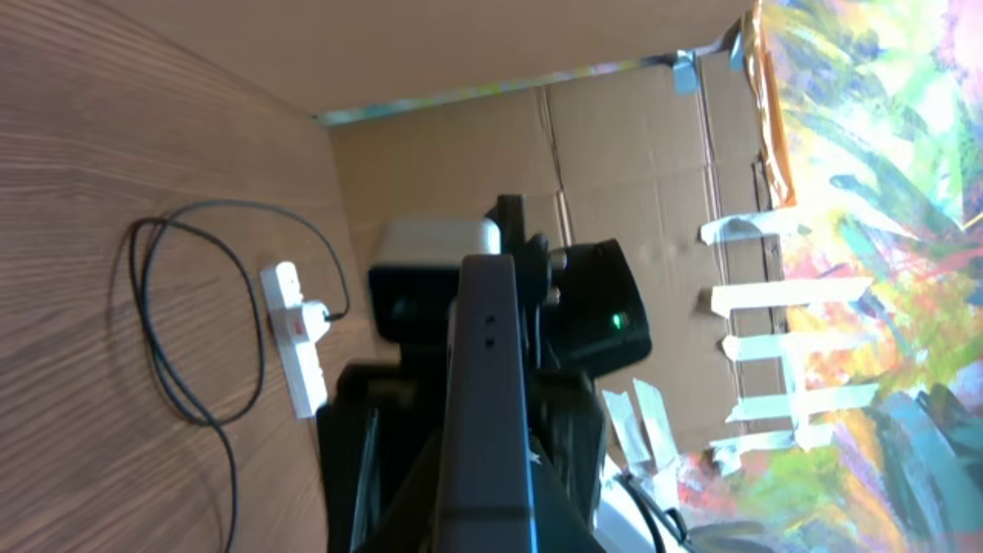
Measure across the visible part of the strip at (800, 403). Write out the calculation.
Real size: about 30.5 cm
Edge pixels: (733, 411), (872, 395)
Size in the image = sqrt((872 - 733)^2 + (411 - 395)^2) = 140 px
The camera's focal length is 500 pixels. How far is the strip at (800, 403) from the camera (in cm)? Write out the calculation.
Distance = focal length * real size / size in the image = 500 * 30.5 / 140 = 108.9 cm
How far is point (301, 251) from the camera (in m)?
0.768
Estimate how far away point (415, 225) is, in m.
0.167
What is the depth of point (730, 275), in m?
1.013
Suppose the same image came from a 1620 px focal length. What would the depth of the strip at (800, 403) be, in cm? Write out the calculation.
Distance = focal length * real size / size in the image = 1620 * 30.5 / 140 = 352.9 cm
